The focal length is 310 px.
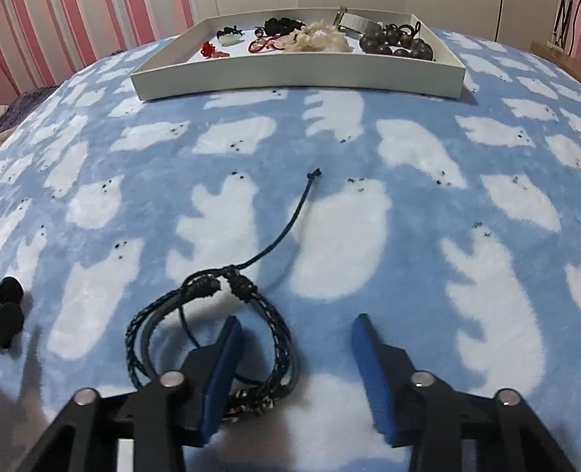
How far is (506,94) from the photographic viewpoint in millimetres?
244

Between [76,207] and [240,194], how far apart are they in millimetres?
133

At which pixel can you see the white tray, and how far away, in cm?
(295, 71), 24.0 cm

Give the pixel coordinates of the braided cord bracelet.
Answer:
(216, 328)

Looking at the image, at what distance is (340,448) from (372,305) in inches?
2.45

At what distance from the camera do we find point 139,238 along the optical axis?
0.531 ft

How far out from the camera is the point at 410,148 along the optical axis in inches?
7.49

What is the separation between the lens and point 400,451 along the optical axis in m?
0.088

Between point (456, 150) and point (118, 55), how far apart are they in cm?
60.0

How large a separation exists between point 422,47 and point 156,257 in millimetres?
347

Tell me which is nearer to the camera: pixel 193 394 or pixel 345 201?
pixel 193 394

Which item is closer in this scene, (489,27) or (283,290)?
(283,290)

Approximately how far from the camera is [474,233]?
14.4cm

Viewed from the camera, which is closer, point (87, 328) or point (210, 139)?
point (87, 328)

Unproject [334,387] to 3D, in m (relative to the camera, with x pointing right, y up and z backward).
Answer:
(0.017, -0.059, -0.107)

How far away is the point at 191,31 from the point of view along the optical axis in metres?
0.352

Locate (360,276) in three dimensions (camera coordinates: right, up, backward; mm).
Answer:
(32, -18, -136)

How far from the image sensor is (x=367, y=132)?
8.00 inches

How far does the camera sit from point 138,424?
0.185 ft
